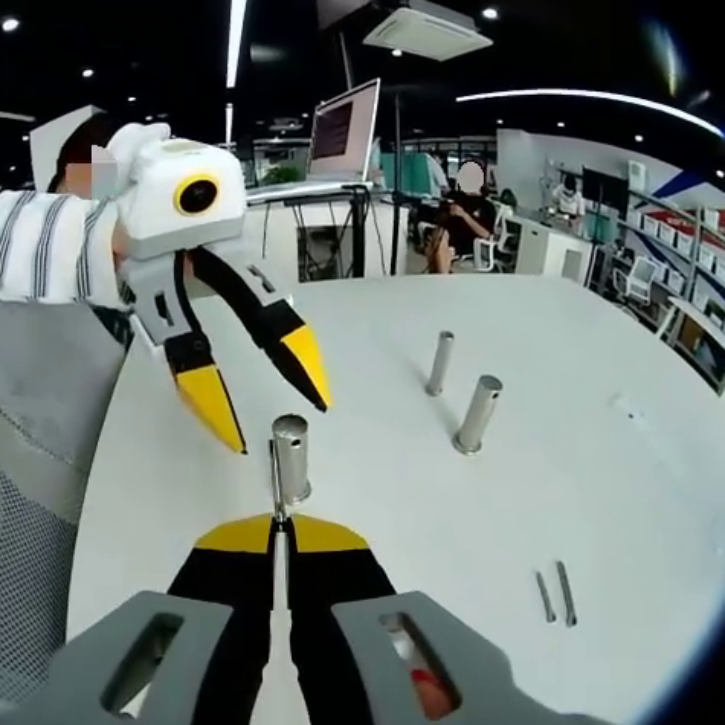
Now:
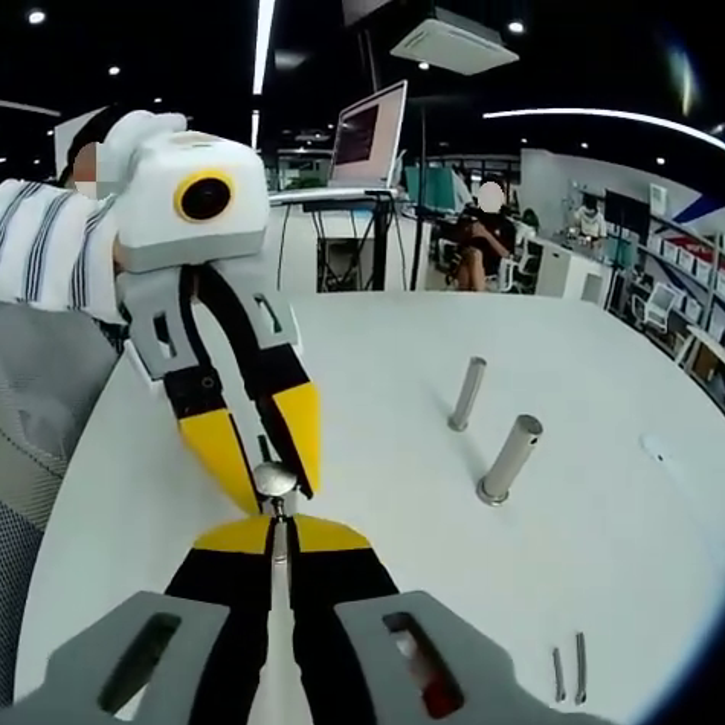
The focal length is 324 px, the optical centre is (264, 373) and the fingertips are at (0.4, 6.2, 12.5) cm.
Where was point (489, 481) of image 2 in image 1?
[462, 435]
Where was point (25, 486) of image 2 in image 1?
[55, 486]
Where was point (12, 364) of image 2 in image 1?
[34, 370]
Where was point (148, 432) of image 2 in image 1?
[161, 422]
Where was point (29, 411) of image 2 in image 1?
[52, 413]
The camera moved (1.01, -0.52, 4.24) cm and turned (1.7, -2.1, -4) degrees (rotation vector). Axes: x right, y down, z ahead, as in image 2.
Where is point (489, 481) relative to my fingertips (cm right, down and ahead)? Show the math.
In image 1: (462, 435)
Lens distortion: too large to triangulate
Depth: about 16.9 cm
Right of the camera: about 14.9 cm
Down from the camera: about 7.2 cm
Offset = (right, down, depth) - fingertips = (14.9, 7.2, 16.9) - (0.4, 6.2, 12.5) = (14.5, 1.0, 4.4) cm
Between the fingers? no
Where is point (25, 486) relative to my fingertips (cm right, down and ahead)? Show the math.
In image 1: (55, 486)
Lens distortion: too large to triangulate
Depth: about 19.5 cm
Right of the camera: about -19.2 cm
Down from the camera: about 9.0 cm
Offset = (right, down, depth) - fingertips = (-19.2, 9.0, 19.5) - (0.4, 6.2, 12.5) = (-19.6, 2.8, 7.0) cm
Between the fingers? no
